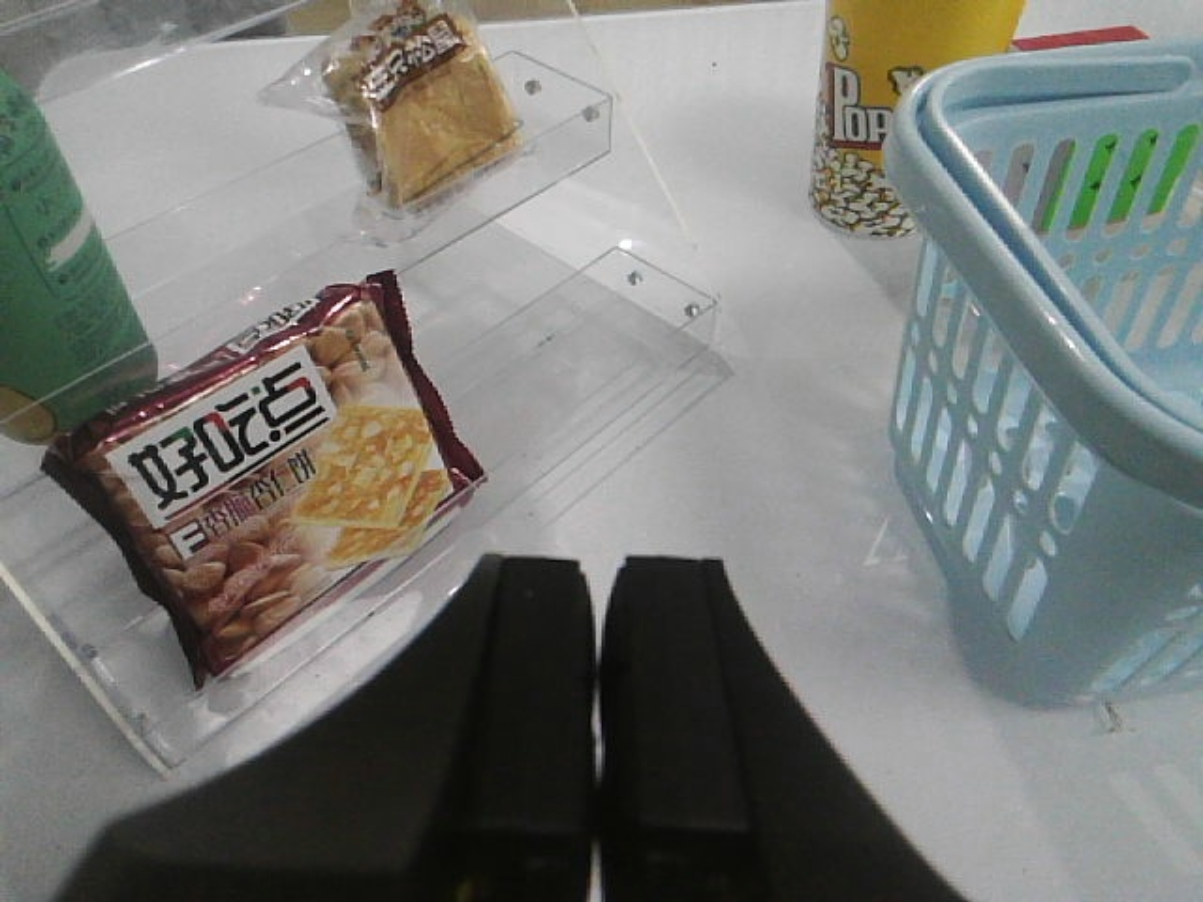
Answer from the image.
Applying a synthetic depth-of-field filter focused right near the lens, which would lose more detail, the popcorn cup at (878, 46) or the green bottle at (78, 352)? -> The popcorn cup.
If the wrist camera were rolled a full turn about its viewing axis before the shot, which side of the popcorn cup would the green bottle at (78, 352) appear on, right or left? -> Left.
Does the right half of the photo contain less or more of the green bottle at (78, 352) than the left half? -> Less.
Which way should the wrist shift in the image, right or left, to go from hovering above the popcorn cup to hovering above the red-brown snack pack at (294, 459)? -> Left.
With a depth crop keeping only points farther than some threshold, which of the green bottle at (78, 352) or the popcorn cup could be kept while the other is removed? -> The popcorn cup.
If this photo were placed immediately to the left of another photo, would the red-brown snack pack be closer to the join than to this photo's outer edge? -> No.
